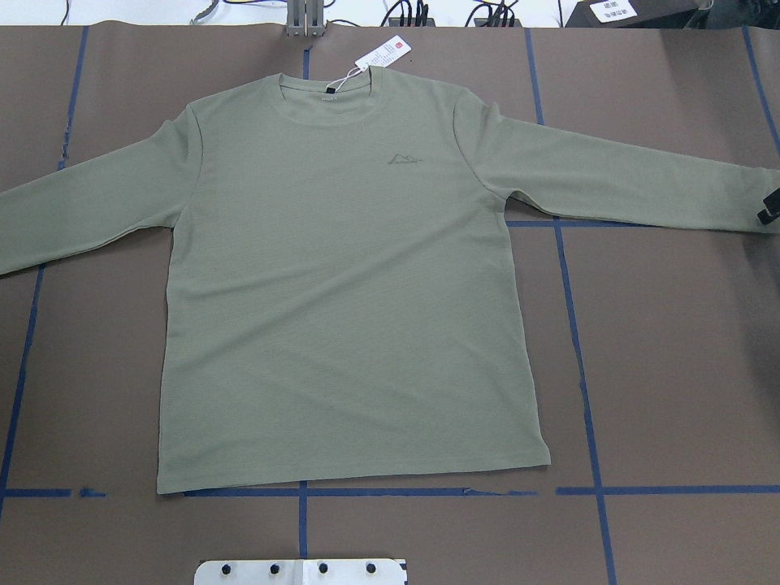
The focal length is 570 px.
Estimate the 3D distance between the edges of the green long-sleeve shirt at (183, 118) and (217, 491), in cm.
59.9
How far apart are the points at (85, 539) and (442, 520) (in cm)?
46.5
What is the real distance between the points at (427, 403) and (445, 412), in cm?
2.8
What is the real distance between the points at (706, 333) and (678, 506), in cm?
25.7
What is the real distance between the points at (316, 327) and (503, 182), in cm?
39.2
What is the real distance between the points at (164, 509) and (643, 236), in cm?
82.1
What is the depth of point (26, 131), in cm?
95.3
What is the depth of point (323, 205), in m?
0.910
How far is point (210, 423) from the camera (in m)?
0.789
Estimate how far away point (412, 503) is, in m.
0.758
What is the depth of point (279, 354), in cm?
82.3
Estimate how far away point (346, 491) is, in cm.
76.0
